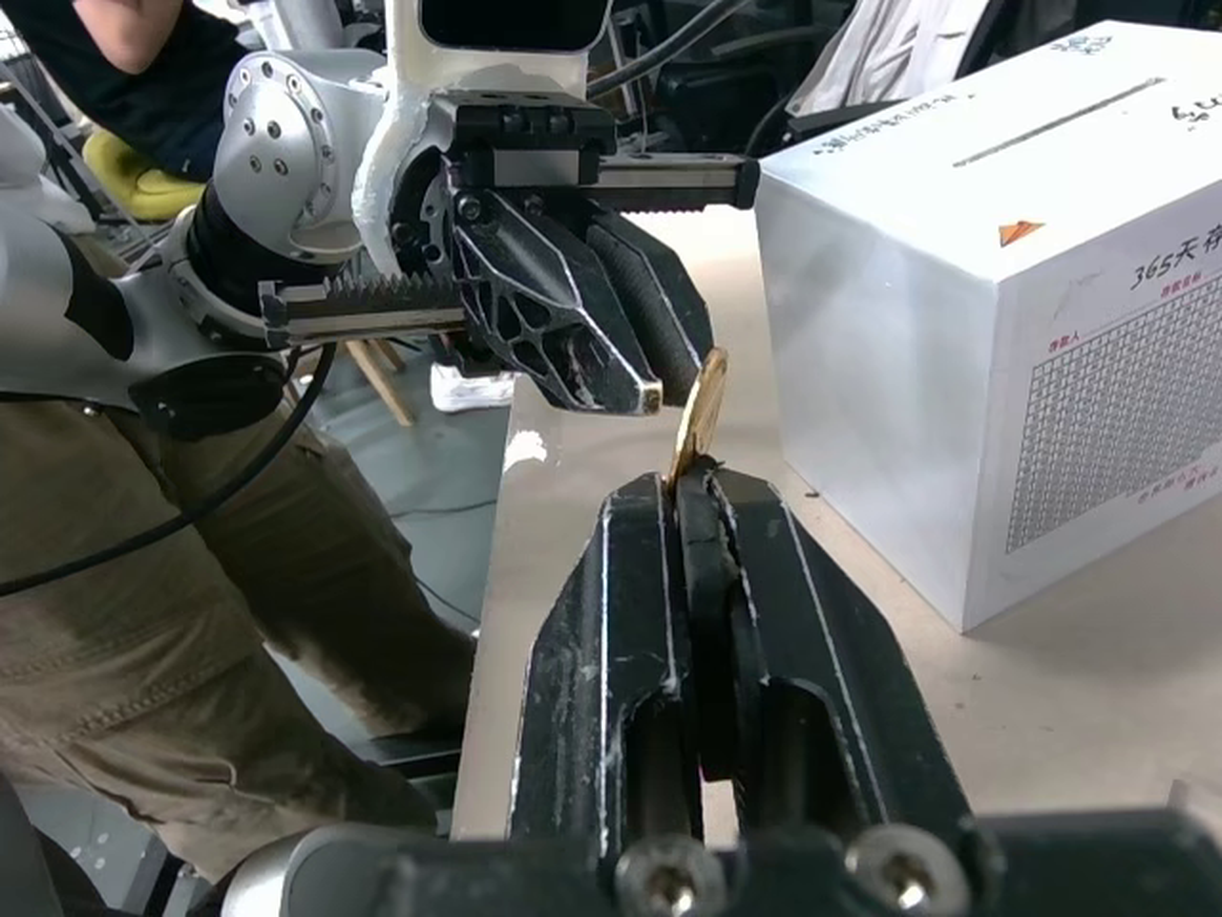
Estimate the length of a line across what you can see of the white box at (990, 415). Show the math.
Real size ≈ 20.8 cm
Opposite edges: (990, 69), (990, 616)
Size in pixels = 616 − 69 = 547 px
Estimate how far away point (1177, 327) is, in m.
0.213
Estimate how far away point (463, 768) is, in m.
0.264
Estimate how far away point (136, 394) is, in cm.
30.3
